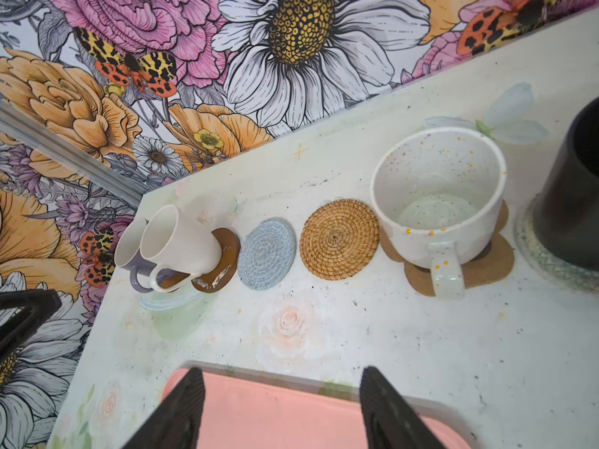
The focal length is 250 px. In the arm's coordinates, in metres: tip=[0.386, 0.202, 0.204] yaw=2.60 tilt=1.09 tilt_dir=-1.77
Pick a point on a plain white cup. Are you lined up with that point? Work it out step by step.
Plain white cup: at (180, 245)
Where the gripper would land if lowered straight down: (390, 385)
Error right in the picture ≈ -0.223 m
Error up in the picture ≈ 0.162 m
Picture right, in the arm's axes = (cos(yaw), sin(yaw)) = (cos(2.60), sin(2.60)) = (-0.857, 0.516)
Picture up, in the arm's axes = (-sin(yaw), cos(yaw)) = (-0.516, -0.857)
Move = error right × picture right + error up × picture up = -0.223 × (-0.857, 0.516) + 0.162 × (-0.516, -0.857) = (0.108, -0.254) m
New position = tip + move = (0.386, 0.202) + (0.108, -0.254) = (0.494, -0.052) m
Length of the move = √(0.108² + (-0.254)²) = 0.276 m
Lined up (within 0.02 m)? 0.276 ≥ 0.02, so no
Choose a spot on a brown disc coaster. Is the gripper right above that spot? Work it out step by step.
Brown disc coaster: at (340, 234)
Where the gripper would land if lowered straight down: (390, 385)
Error right in the picture ≈ -0.027 m
Error up in the picture ≈ 0.161 m
Picture right, in the arm's axes = (cos(yaw), sin(yaw)) = (cos(2.60), sin(2.60)) = (-0.857, 0.516)
Picture up, in the arm's axes = (-sin(yaw), cos(yaw)) = (-0.516, -0.857)
Move = error right × picture right + error up × picture up = -0.027 × (-0.857, 0.516) + 0.161 × (-0.516, -0.857) = (-0.060, -0.152) m
New position = tip + move = (0.386, 0.202) + (-0.060, -0.152) = (0.326, 0.050) m
Length of the move = √((-0.060)² + (-0.152)²) = 0.163 m
Lined up (within 0.02 m)? 0.163 ≥ 0.02, so no
